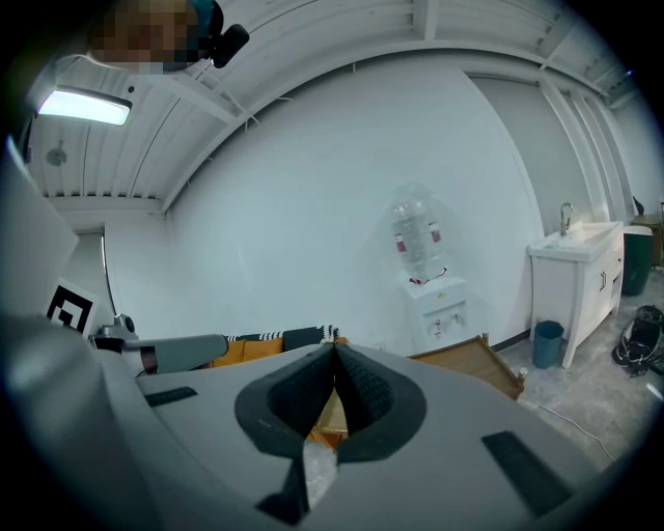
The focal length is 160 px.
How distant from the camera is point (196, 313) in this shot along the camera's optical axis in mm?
1815

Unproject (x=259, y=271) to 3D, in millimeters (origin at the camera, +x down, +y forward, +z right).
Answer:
(40, 1355, -683)

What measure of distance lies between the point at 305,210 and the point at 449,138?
1.210 m

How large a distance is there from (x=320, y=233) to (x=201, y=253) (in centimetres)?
161.0

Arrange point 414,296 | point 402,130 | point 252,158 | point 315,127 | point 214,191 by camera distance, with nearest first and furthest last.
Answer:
1. point 414,296
2. point 402,130
3. point 315,127
4. point 252,158
5. point 214,191

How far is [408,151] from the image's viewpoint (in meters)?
0.887

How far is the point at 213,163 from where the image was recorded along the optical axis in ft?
4.689

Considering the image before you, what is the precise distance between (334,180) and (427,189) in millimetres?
646

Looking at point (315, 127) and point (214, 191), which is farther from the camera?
point (214, 191)

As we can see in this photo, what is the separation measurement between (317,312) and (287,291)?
312 millimetres

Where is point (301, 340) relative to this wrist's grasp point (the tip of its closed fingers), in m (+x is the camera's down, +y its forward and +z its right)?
(0.565, 1.122, -0.271)

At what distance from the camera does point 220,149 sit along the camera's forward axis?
4.516 ft

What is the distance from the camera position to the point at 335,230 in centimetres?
110.9

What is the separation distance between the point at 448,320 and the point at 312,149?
1.502m

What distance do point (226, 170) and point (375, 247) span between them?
175.6 centimetres

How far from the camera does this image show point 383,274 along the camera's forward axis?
1052 millimetres

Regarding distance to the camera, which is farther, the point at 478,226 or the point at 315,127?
the point at 315,127

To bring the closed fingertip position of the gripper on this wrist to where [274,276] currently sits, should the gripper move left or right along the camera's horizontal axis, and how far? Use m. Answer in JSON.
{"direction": "left", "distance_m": 0.517}

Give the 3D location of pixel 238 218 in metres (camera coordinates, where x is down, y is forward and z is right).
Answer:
(-0.478, 1.366, -0.948)

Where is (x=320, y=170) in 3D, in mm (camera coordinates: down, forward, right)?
(-734, 1083, -111)

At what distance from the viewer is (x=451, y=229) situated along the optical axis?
87.8 centimetres

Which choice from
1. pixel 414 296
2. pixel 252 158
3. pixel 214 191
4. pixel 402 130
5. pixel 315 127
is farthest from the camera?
pixel 214 191

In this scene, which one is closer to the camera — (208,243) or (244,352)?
(244,352)

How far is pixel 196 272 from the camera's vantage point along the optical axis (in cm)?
168.7

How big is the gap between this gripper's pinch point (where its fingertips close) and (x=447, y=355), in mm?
639

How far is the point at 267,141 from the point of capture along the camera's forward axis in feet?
3.892

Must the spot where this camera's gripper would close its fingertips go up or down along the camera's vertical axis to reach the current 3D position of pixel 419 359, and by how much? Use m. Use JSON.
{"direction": "down", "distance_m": 0.312}
